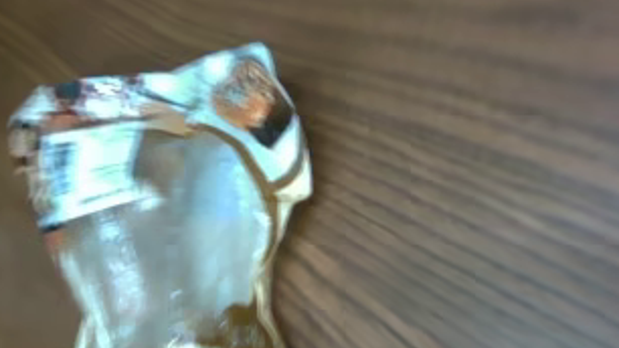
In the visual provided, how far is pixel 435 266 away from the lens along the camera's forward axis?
0.24 m

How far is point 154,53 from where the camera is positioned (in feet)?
1.03

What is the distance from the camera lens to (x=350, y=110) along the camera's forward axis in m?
0.26

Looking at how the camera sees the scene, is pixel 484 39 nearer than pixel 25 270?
Yes

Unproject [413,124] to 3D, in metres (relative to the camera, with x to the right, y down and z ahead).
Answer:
(0.037, -0.018, 0.252)

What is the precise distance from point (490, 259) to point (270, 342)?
0.08 metres

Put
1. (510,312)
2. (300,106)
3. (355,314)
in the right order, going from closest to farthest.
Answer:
(510,312), (355,314), (300,106)

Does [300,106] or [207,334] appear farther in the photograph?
[300,106]

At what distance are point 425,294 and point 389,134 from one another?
0.06 metres

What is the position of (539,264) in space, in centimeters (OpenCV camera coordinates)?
(7.3, 2.9, 22.3)

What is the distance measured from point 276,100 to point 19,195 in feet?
0.55

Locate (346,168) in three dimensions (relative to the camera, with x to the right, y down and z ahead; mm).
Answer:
(14, -2, 259)

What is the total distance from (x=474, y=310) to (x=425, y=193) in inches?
1.75

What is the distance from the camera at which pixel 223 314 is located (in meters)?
0.23

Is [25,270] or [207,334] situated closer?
[207,334]

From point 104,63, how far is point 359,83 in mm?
141

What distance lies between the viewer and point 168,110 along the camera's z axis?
10.53 inches

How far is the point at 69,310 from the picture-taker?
0.30m

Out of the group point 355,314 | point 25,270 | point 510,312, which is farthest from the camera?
point 25,270

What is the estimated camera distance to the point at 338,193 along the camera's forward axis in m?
0.26

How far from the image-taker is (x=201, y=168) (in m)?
0.26

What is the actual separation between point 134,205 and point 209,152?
0.122 ft

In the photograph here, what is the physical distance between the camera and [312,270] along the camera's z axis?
0.26 metres
